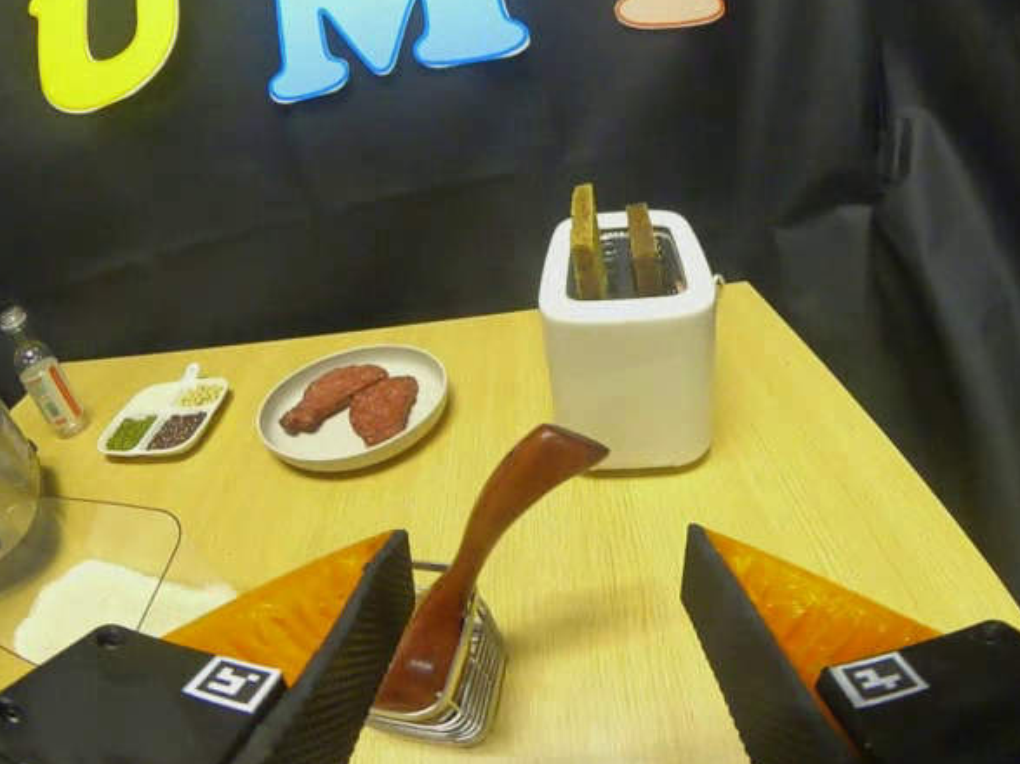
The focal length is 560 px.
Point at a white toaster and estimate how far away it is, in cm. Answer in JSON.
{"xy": [631, 342], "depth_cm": 35.1}
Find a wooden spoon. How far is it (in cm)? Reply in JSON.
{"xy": [492, 525], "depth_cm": 20.2}
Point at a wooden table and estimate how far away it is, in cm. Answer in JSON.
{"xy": [821, 507], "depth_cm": 32.6}
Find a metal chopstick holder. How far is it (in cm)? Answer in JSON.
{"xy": [461, 691], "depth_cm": 18.5}
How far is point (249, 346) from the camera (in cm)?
70.3
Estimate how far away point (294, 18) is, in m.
0.582
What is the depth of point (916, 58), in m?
0.581
